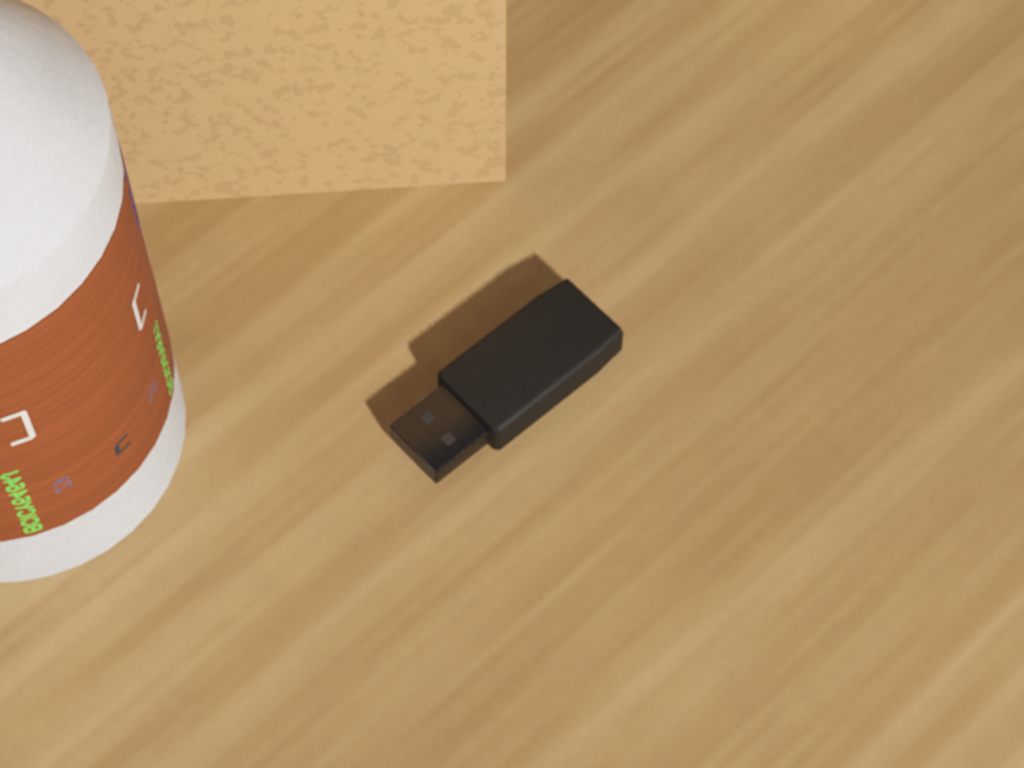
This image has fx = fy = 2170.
> Find the distance between the USB stick seen at x=509, y=380 and the camera. [millimetres]
364 mm
> camera to point x=487, y=486 distance pls
[millimetres]
363 mm
> How much is the distance from the USB stick seen at x=509, y=380 to point x=241, y=28? [millimetres]
73 mm
> camera to point x=510, y=37 distance pls
[millimetres]
410 mm
> What's the distance to point x=337, y=729 from the camera position? [millimetres]
342 mm
